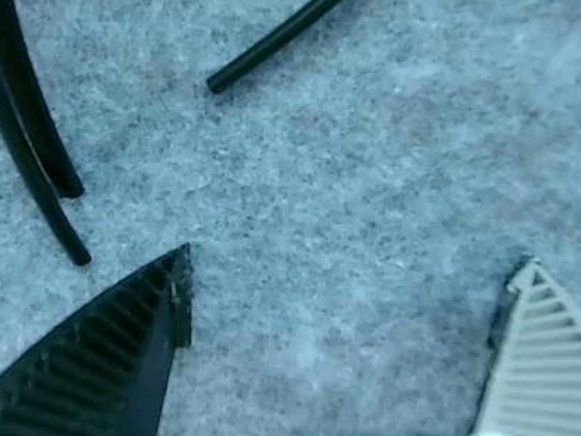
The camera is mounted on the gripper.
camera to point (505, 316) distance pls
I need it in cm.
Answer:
about 11.2 centimetres
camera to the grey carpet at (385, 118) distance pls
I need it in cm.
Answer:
about 11.2 centimetres
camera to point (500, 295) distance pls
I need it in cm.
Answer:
about 12.0 centimetres
